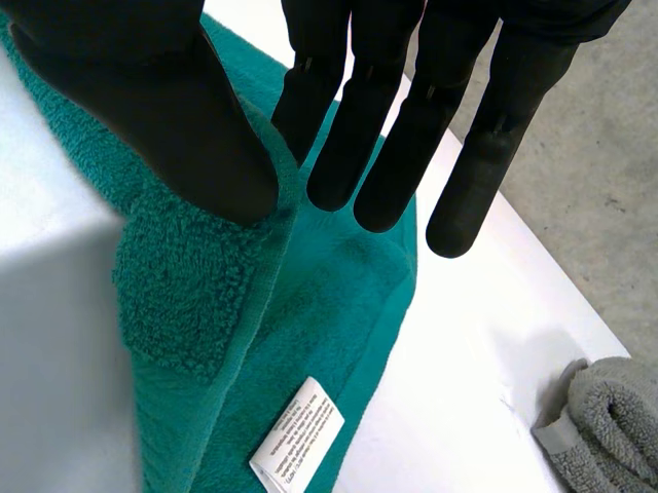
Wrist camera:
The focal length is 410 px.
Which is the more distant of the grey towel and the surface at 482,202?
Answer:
grey towel
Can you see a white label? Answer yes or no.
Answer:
Yes.
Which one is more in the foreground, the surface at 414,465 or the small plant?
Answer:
Not in this picture.
